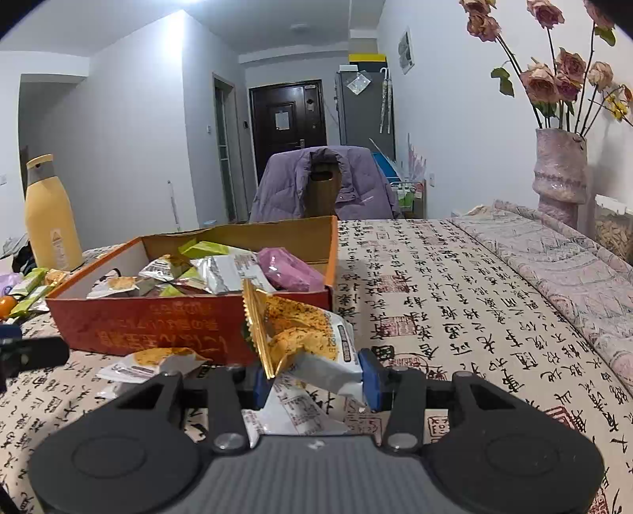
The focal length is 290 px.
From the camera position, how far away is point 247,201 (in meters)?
4.137

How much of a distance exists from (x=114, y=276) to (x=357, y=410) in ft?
1.254

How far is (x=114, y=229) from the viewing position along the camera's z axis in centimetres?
266.7

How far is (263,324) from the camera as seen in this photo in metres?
0.126

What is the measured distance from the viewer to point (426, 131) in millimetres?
1649

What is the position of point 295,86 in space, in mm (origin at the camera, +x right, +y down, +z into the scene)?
(-349, -3106, 3825)

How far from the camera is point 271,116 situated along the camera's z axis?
13.301 ft

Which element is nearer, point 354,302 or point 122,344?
point 122,344

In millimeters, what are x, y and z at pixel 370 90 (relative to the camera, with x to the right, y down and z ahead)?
(526, -1951, 2435)

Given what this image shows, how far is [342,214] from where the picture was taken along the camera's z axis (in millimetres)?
1130

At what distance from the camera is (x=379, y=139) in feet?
8.756

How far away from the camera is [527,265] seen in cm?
33.5

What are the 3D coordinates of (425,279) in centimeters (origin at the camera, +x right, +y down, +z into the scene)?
(13.6, -0.8, 35.7)

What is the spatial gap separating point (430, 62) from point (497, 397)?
1.898 metres

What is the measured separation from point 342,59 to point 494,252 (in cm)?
461.9

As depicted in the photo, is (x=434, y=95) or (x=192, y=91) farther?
(x=192, y=91)

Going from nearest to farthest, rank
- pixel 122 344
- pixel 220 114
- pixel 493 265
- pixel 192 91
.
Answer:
pixel 122 344 < pixel 493 265 < pixel 192 91 < pixel 220 114

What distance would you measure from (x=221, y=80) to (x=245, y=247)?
3.735m

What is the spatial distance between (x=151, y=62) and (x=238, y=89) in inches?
72.61

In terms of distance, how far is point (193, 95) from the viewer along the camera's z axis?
231.9 centimetres

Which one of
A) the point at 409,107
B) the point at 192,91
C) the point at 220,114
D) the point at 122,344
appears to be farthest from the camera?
the point at 220,114

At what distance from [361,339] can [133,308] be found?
200mm

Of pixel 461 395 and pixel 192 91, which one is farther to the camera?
pixel 192 91
